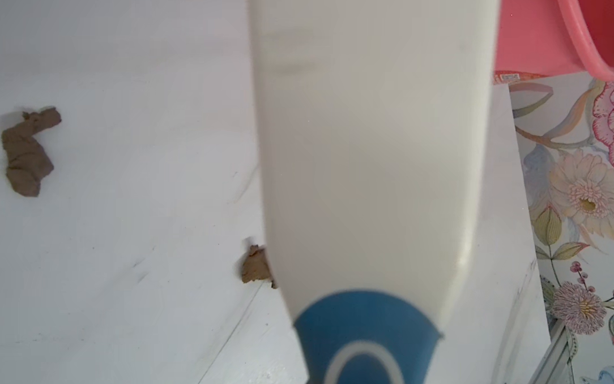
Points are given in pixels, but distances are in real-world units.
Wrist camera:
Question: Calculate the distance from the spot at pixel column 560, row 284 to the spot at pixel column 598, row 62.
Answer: The direct distance between the spot at pixel column 560, row 284 and the spot at pixel column 598, row 62 works out to 53.4 centimeters.

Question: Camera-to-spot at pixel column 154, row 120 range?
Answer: In this image, the depth of the spot at pixel column 154, row 120 is roughly 23.7 centimeters.

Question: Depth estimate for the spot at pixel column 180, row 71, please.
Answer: From the lens, the spot at pixel column 180, row 71 is about 24.6 centimeters away.

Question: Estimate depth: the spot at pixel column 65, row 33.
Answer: From the lens, the spot at pixel column 65, row 33 is about 21.4 centimeters away.

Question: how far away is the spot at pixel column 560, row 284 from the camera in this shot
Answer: From the lens, the spot at pixel column 560, row 284 is about 61.5 centimeters away.

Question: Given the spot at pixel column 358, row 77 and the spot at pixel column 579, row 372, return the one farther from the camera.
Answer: In this photo, of the spot at pixel column 358, row 77 and the spot at pixel column 579, row 372, the more distant one is the spot at pixel column 579, row 372.

